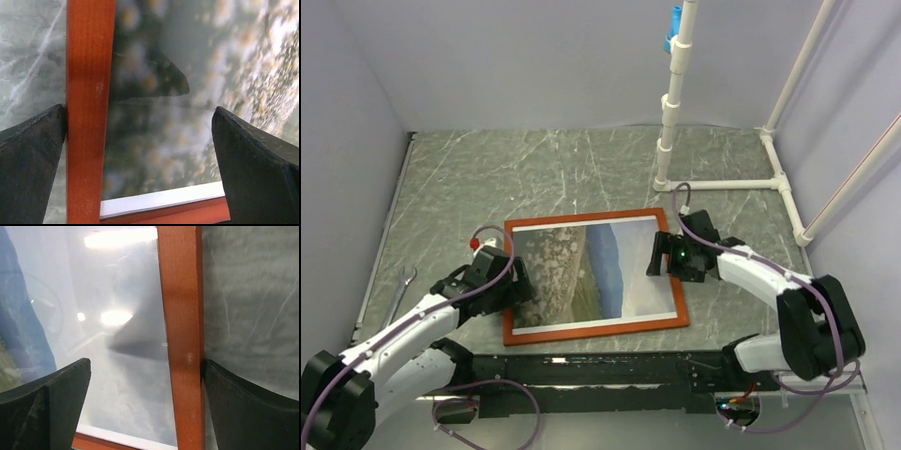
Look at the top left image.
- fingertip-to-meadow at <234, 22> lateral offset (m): 0.06 to the right
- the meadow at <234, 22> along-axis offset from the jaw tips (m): 0.05
